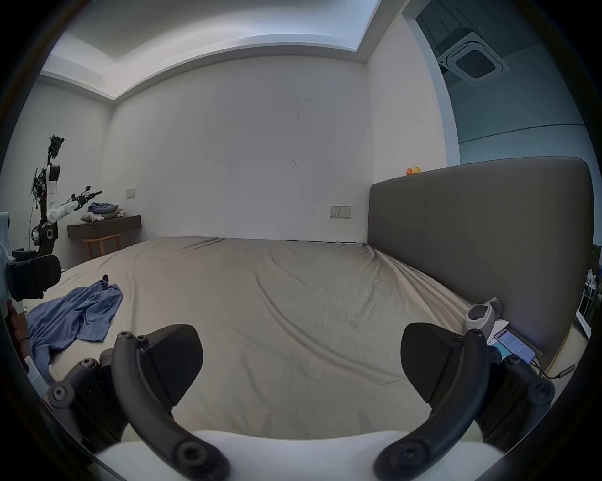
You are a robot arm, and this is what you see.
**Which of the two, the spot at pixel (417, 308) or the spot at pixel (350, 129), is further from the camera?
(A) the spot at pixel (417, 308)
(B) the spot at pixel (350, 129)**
B

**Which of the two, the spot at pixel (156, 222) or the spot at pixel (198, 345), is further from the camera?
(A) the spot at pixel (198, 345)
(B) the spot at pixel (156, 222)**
B

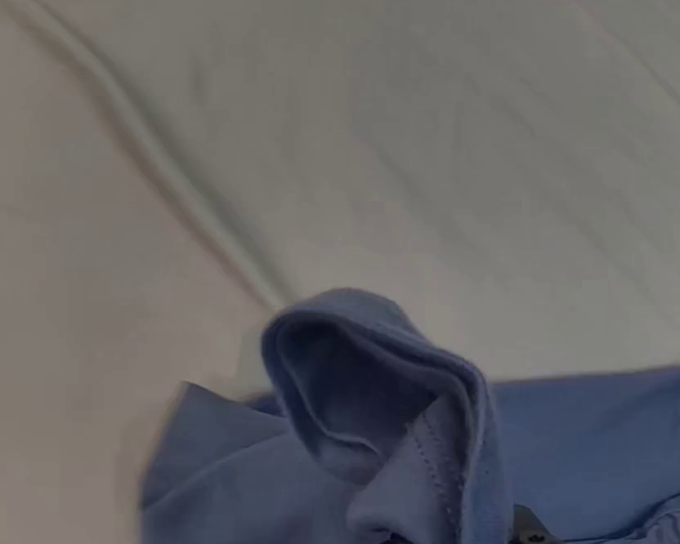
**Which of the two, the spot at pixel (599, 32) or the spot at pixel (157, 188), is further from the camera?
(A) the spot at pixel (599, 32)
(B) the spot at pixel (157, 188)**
A

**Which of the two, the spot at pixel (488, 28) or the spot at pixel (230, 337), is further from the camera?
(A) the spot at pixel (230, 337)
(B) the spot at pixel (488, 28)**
B

